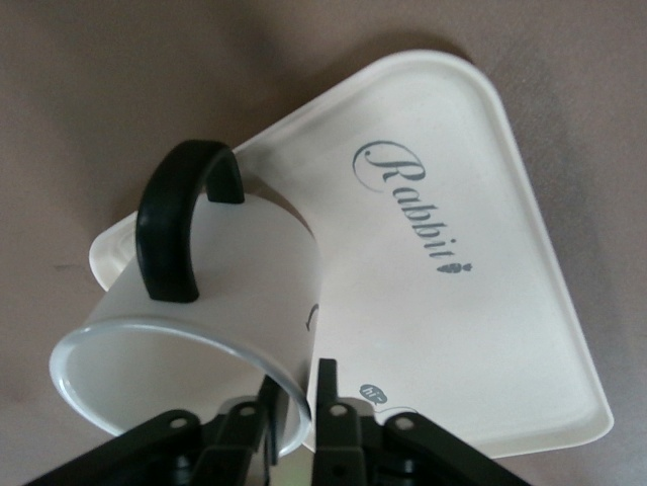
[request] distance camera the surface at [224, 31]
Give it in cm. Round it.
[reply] 14 centimetres
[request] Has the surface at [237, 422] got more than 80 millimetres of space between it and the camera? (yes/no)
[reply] yes
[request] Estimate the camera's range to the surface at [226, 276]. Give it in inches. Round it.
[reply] 5 inches
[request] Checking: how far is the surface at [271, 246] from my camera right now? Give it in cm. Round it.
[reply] 15 centimetres
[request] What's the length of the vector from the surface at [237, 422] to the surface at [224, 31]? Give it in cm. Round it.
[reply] 14 centimetres
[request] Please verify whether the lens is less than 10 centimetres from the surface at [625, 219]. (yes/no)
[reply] no
